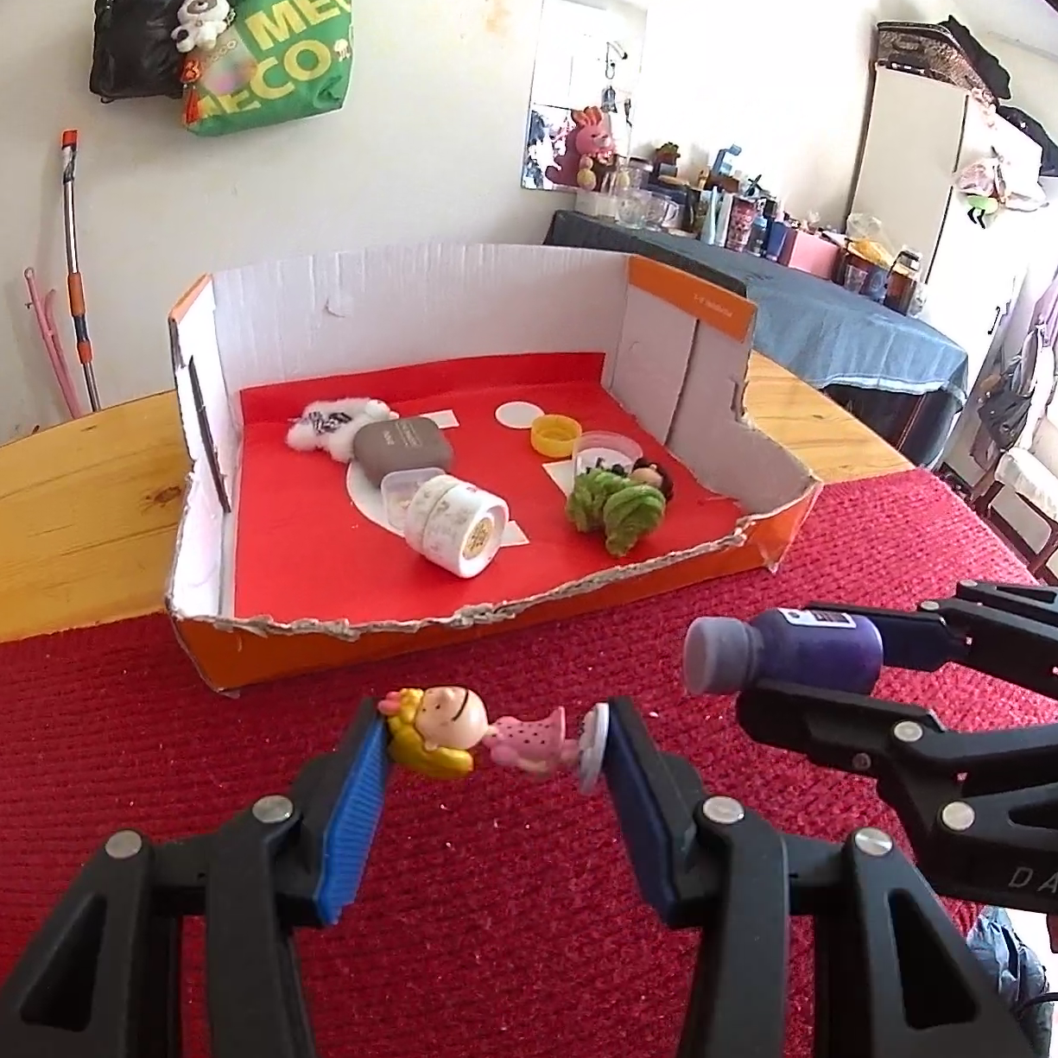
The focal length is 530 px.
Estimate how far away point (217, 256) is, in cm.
89.8
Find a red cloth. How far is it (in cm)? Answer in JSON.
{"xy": [497, 957], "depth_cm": 12.5}
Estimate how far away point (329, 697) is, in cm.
18.2
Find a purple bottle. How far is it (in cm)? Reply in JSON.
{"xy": [786, 645], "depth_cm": 12.5}
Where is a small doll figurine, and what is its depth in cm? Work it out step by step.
Position in the image: (435, 723)
Edge pixels: (390, 735), (492, 730)
Size in pixels = sqrt((492 - 390)^2 + (735 - 730)^2) = 102 px
True size ≈ 2.2 cm
Depth = focal length * true size / size in pixels = 530 * 2.2 / 102 = 11.4 cm
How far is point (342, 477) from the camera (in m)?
0.274
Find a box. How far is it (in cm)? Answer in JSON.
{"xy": [272, 337], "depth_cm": 27.1}
